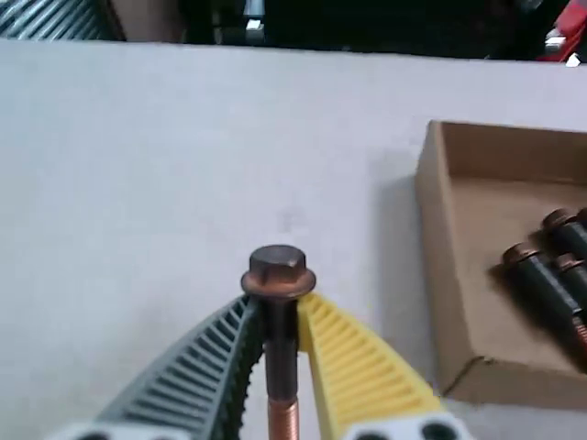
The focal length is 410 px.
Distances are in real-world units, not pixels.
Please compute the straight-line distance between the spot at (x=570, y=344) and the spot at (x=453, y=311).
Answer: 7.4 cm
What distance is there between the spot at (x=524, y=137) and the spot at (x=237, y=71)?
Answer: 24.0 cm
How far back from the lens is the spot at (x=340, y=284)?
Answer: 24.5 cm
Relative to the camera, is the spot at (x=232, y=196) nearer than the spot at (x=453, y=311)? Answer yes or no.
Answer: No
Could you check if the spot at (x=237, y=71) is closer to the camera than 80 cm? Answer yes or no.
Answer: Yes
